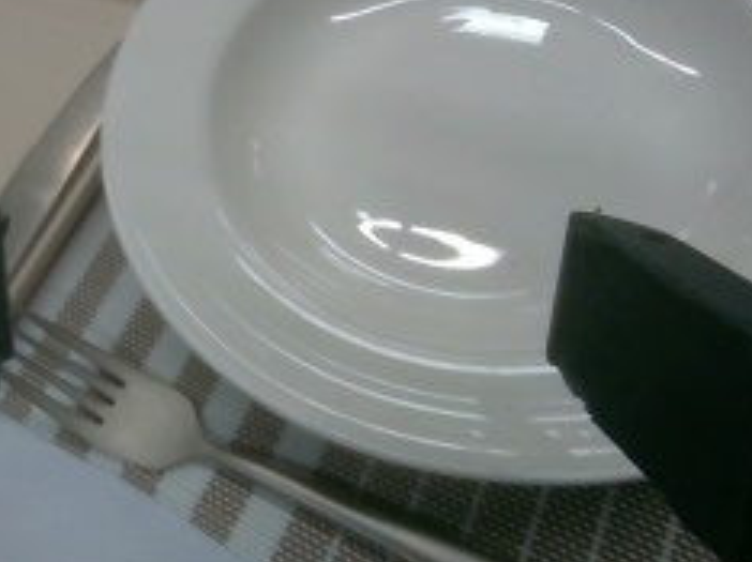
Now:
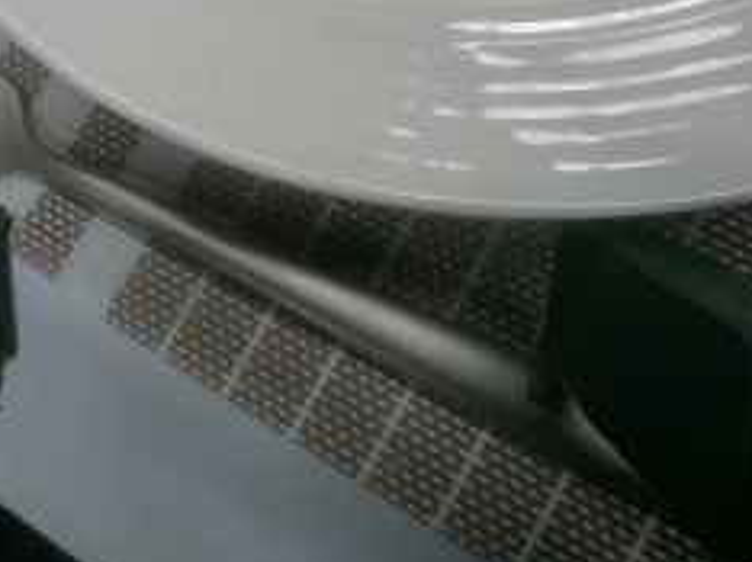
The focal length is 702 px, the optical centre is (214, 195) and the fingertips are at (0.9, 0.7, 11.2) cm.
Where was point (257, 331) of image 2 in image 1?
out of view
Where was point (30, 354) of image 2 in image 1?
out of view
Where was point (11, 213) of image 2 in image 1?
[193, 492]
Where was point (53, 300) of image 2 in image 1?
[221, 557]
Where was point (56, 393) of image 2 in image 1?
out of view
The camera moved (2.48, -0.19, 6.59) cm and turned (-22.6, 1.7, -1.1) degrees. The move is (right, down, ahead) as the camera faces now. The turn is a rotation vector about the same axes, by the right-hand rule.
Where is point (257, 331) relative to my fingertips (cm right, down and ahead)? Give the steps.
Match in image 1: out of view, so can't triangulate
Estimated depth: about 11.6 cm
Right of the camera = (x - centre x) * depth / focal length = (257 - 214) * 11.6 / 702 = 0.7 cm
Down from the camera = (y - centre y) * depth / focal length = (331 - 195) * 11.6 / 702 = 2.2 cm
Offset = (right, down, depth) - fingertips = (0.7, 2.2, 11.6) - (0.9, 0.7, 11.2) = (-0.2, 1.5, 0.4) cm
Would closing now pinch that exact spot? maybe
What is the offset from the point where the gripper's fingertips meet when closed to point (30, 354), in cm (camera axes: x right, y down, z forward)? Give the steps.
Match in image 1: out of view, so can't triangulate
Estimated depth: about 12.5 cm
Right of the camera = (x - centre x) * depth / focal length = (30 - 214) * 12.5 / 702 = -3.3 cm
Down from the camera = (y - centre y) * depth / focal length = (354 - 195) * 12.5 / 702 = 2.8 cm
Offset = (right, down, depth) - fingertips = (-3.3, 2.8, 12.5) - (0.9, 0.7, 11.2) = (-4.2, 2.1, 1.3) cm
Would closing now pinch that exact spot? no
